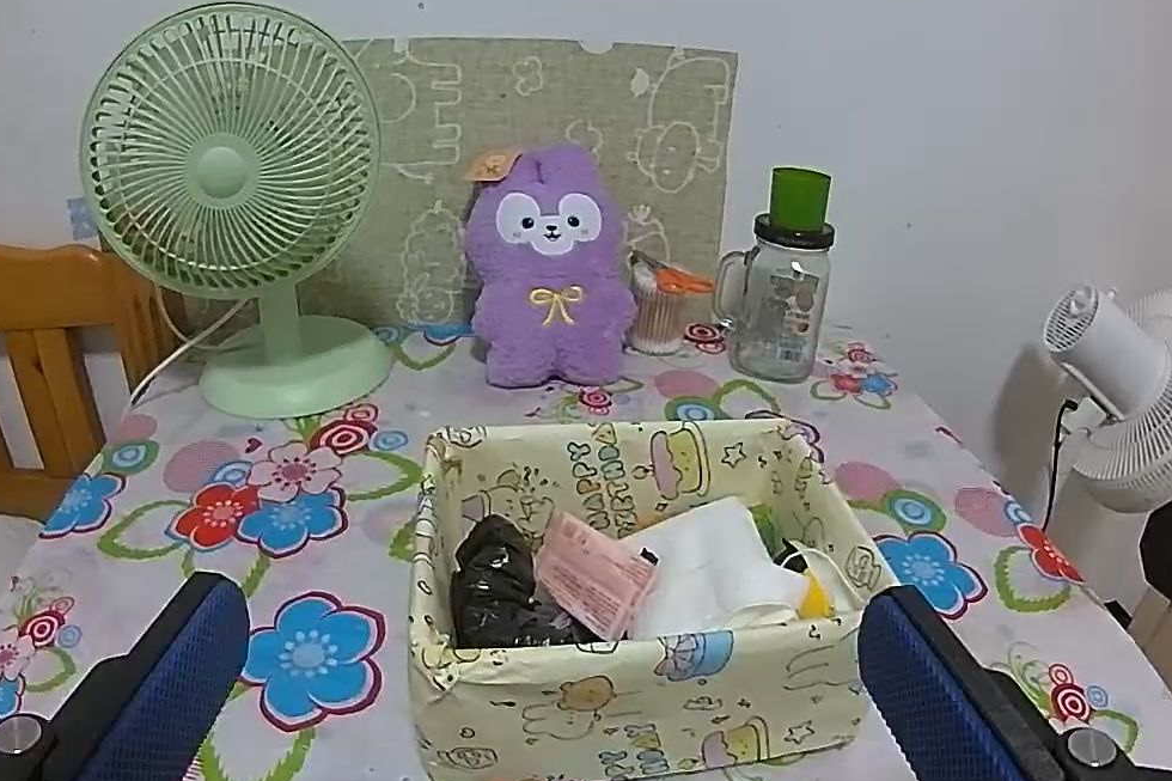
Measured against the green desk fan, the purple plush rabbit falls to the right in the image.
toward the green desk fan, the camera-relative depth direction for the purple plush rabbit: closer
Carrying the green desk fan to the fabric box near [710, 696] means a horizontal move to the right in the frame.
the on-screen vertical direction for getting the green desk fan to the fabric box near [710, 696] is down
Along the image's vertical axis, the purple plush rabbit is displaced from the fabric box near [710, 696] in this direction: up.
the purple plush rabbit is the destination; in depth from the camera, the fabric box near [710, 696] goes farther
